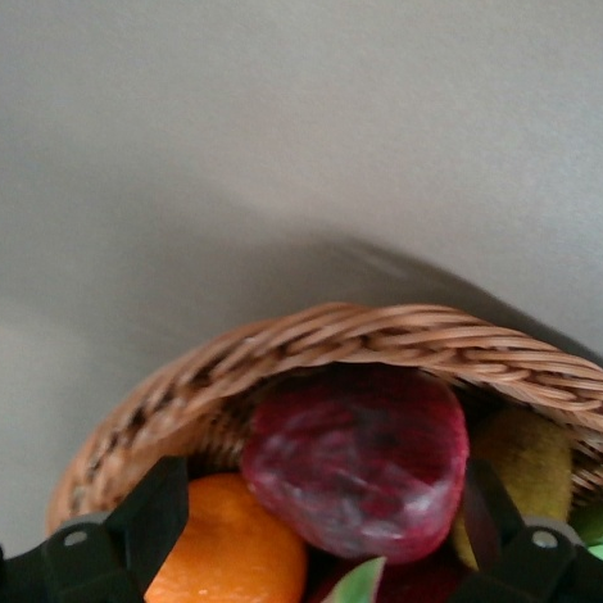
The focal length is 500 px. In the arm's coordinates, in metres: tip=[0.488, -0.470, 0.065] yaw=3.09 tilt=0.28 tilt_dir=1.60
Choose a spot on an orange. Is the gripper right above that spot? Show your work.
Orange: pixel (218, 552)
Where the gripper would land: (325, 488)
Error right in the picture ~ -0.042 m
Error up in the picture ~ -0.038 m
Picture right, in the arm's axes = (cos(yaw), sin(yaw)) = (cos(3.09), sin(3.09)) = (-0.999, 0.052)
Picture up, in the arm's axes = (-sin(yaw), cos(yaw)) = (-0.052, -0.999)
Move = error right * picture right + error up * picture up = -0.042 * (-0.999, 0.052) + (-0.038) * (-0.052, -0.999) = (0.044, 0.036) m
Target = tip + move = (0.488, -0.470) + (0.044, 0.036) = (0.532, -0.434) m
Distance to move = sqrt(0.044**2 + 0.036**2) = 0.057 m
Lined up (within 0.02 m)? 0.057 >= 0.02, so no
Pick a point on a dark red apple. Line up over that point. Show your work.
Dark red apple: pixel (359, 463)
Where the gripper would land: (325, 488)
Error right in the picture ~ 0.011 m
Error up in the picture ~ 0.011 m
Picture right, in the arm's axes = (cos(yaw), sin(yaw)) = (cos(3.09), sin(3.09)) = (-0.999, 0.052)
Picture up, in the arm's axes = (-sin(yaw), cos(yaw)) = (-0.052, -0.999)
Move = error right * picture right + error up * picture up = 0.011 * (-0.999, 0.052) + 0.011 * (-0.052, -0.999) = (-0.012, -0.010) m
Target = tip + move = (0.488, -0.470) + (-0.012, -0.010) = (0.476, -0.480) m
Distance to move = sqrt((-0.012)**2 + (-0.010)**2) = 0.016 m
Lined up to begin with (within 0.02 m)? 0.016 < 0.02, so yes
